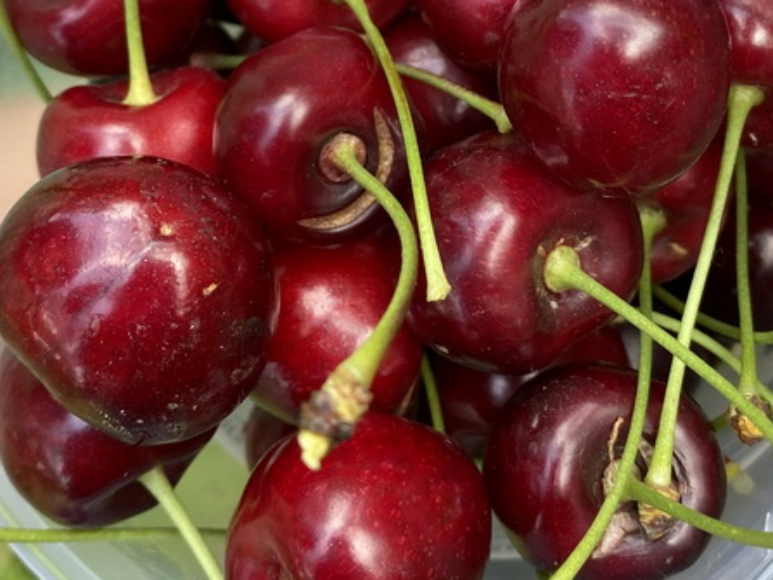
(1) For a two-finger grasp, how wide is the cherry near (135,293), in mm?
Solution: 28mm
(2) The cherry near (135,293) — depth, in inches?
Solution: 7.1in
